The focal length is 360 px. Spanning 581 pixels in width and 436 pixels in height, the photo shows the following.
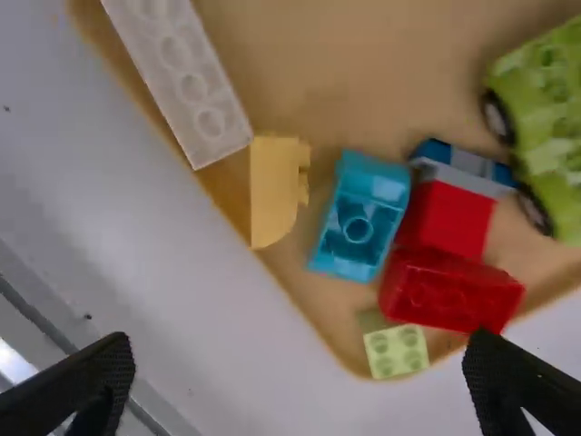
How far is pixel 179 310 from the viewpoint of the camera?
0.21 metres

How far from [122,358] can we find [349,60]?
6.10 inches

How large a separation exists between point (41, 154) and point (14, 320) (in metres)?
0.09

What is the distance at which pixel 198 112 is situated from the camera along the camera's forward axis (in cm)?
16.4

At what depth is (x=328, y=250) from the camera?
0.597 feet

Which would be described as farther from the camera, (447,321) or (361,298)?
(361,298)

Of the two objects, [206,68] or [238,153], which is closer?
[206,68]

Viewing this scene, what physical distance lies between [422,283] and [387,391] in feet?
0.33

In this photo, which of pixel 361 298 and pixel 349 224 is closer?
pixel 349 224

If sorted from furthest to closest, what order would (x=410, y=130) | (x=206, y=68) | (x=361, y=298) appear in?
(x=361, y=298)
(x=410, y=130)
(x=206, y=68)

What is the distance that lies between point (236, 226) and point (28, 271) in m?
0.12

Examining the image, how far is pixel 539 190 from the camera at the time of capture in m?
0.16

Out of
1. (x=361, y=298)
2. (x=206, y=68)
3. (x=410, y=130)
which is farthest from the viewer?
(x=361, y=298)

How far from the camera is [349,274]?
187 millimetres

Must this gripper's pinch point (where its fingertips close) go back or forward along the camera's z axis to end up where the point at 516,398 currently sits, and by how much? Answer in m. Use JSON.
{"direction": "back", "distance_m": 0.021}

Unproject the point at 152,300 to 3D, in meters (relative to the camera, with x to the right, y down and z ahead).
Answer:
(-0.086, 0.046, 0.207)

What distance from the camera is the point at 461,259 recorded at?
18.6 cm

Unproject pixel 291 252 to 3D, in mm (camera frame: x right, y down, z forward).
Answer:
(-4, 18, 199)

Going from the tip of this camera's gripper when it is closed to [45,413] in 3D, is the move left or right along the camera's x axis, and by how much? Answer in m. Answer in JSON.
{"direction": "left", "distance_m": 0.046}

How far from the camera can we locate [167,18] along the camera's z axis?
154mm

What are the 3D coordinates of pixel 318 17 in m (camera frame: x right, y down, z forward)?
(0.009, -0.095, 0.164)

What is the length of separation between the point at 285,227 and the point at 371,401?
144 millimetres

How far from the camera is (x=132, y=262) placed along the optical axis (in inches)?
7.86

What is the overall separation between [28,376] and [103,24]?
0.18 meters

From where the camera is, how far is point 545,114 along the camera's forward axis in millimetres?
150

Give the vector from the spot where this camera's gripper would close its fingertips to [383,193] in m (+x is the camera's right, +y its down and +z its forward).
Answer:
(0.040, -0.048, 0.073)

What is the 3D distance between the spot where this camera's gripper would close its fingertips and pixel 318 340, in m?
0.13
